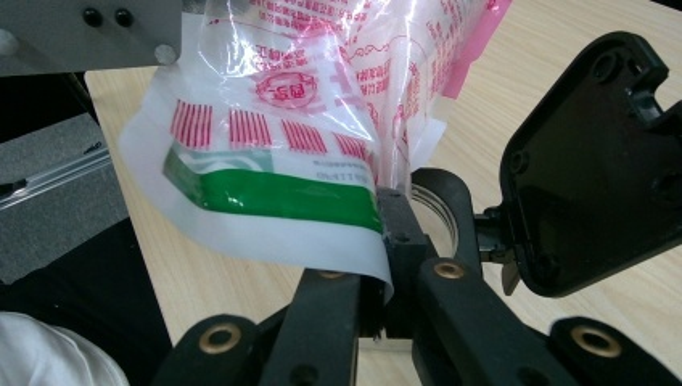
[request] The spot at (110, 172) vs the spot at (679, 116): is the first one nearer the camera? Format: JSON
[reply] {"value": false}
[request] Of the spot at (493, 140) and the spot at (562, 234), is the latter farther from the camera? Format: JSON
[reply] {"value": false}
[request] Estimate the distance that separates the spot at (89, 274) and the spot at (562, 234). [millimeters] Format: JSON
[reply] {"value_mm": 377}
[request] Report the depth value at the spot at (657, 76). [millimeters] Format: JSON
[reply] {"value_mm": 95}
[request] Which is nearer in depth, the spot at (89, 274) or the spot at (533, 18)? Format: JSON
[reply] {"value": "spot at (89, 274)"}
